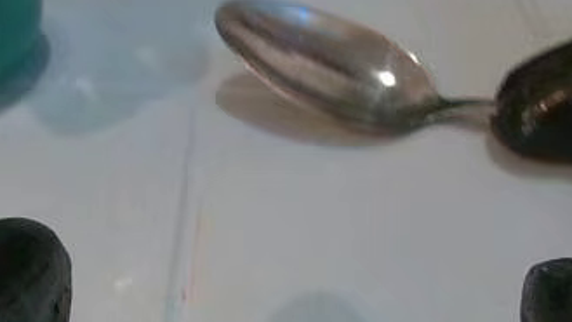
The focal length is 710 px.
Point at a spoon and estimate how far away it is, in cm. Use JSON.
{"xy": [338, 68], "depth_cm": 19.1}
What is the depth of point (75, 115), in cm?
21.2
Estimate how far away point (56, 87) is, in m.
0.22
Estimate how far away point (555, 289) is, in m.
0.09
